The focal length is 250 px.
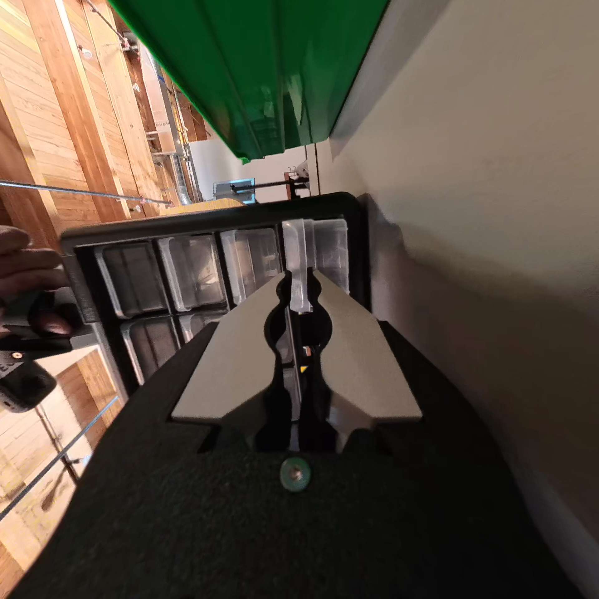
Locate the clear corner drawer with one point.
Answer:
(329, 249)

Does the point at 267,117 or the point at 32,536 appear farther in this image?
the point at 32,536

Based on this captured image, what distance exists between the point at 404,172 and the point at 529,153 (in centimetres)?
6.6

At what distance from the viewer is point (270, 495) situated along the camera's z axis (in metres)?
0.047

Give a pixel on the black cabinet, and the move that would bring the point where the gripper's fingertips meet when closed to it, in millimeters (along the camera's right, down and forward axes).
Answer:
(210, 215), offset (-61, -43, 19)

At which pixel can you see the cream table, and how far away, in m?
[486, 162], 0.068 m

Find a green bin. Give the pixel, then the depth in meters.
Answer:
[259, 65], 0.127 meters

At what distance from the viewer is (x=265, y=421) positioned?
0.241 feet

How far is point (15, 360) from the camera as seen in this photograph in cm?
22.1

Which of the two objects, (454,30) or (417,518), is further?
(454,30)

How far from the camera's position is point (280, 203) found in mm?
170

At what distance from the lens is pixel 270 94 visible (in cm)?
15.9

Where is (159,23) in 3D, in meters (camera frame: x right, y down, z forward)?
(-0.050, -0.099, 0.090)

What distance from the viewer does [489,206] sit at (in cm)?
6.9

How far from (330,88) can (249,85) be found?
0.060 meters

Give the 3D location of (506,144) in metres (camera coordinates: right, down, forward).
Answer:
(0.051, -0.038, 0.062)

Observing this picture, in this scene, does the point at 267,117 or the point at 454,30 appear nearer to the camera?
the point at 454,30

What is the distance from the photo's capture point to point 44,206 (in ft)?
8.173

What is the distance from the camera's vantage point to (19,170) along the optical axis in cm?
238.2

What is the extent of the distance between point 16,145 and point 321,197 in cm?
365.5

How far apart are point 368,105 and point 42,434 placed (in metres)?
3.850
